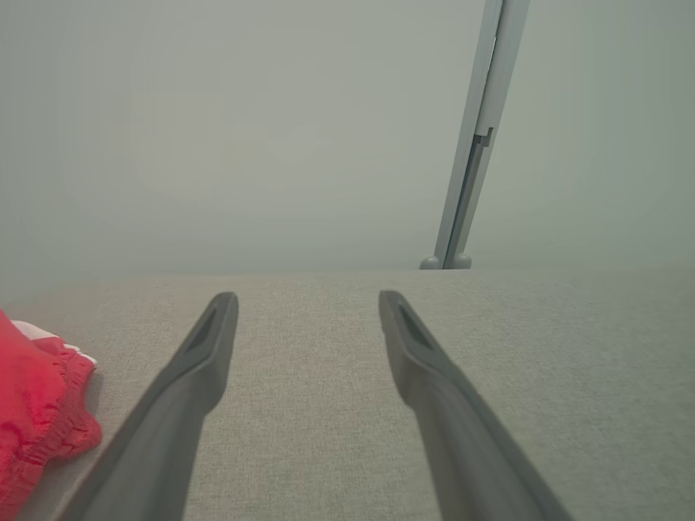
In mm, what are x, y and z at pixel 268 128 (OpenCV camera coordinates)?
(-135, -225, 604)

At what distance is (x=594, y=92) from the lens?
2.255 feet

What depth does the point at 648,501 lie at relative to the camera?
8.55 inches

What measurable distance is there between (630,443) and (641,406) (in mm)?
47

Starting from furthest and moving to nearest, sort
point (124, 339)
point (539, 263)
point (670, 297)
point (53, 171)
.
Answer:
1. point (539, 263)
2. point (53, 171)
3. point (670, 297)
4. point (124, 339)

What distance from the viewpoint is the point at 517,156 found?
28.44 inches

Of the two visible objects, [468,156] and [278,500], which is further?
[468,156]

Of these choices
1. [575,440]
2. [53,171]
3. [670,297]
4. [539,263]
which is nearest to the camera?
[575,440]

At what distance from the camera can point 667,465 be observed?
0.240 meters

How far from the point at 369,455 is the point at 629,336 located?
12.20 inches

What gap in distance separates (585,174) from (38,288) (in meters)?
1.124

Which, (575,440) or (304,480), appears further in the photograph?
(575,440)

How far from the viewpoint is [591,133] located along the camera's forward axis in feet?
2.372

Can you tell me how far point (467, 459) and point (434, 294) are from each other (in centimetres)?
35.8

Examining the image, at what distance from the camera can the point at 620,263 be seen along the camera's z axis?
2.854 ft

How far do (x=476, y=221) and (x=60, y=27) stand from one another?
0.793 meters

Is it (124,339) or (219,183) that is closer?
(124,339)

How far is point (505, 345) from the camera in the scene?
1.092ft

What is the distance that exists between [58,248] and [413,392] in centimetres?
77.2

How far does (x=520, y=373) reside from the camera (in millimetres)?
302

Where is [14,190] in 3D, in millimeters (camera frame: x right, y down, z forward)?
(-573, -123, 552)

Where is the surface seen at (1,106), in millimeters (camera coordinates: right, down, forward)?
(-538, -243, 496)

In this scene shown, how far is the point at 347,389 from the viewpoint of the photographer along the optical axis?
26.8 cm
